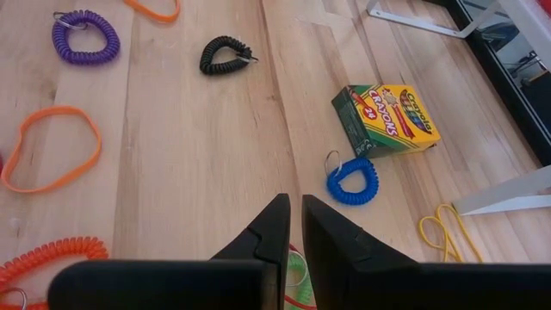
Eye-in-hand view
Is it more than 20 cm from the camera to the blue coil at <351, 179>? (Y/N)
Y
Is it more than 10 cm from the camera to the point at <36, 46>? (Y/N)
Y
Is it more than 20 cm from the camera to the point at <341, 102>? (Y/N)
Y
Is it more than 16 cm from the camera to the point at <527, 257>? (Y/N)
Y
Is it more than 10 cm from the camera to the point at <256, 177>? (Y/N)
Y
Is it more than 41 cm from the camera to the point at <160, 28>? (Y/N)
N
